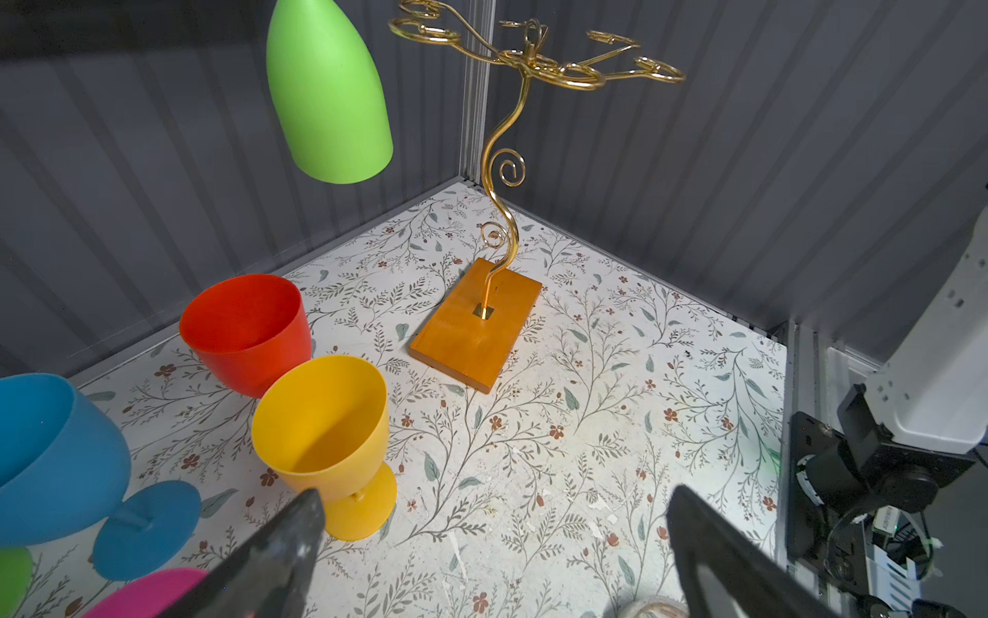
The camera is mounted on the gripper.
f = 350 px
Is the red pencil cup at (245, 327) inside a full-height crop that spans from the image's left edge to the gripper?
yes

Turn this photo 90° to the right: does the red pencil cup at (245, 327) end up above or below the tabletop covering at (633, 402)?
above

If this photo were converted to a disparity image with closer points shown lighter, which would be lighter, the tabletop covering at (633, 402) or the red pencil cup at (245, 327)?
the red pencil cup

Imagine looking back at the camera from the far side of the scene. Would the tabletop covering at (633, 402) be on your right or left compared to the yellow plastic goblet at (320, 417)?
left

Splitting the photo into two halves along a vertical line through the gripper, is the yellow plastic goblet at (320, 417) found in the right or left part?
left

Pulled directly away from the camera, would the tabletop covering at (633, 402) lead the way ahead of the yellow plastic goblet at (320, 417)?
yes

